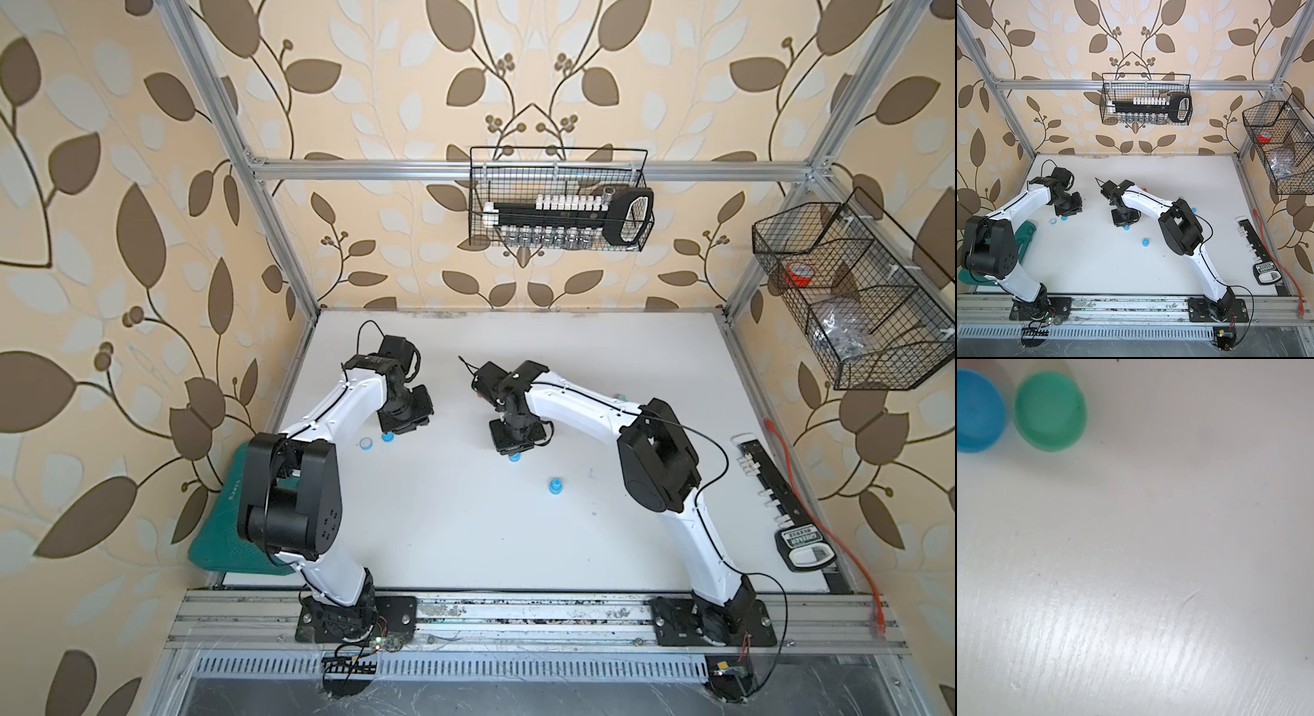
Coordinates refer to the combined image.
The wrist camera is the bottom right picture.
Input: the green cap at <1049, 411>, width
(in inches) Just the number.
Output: 1.0
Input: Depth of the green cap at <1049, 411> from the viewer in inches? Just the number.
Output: 5.4
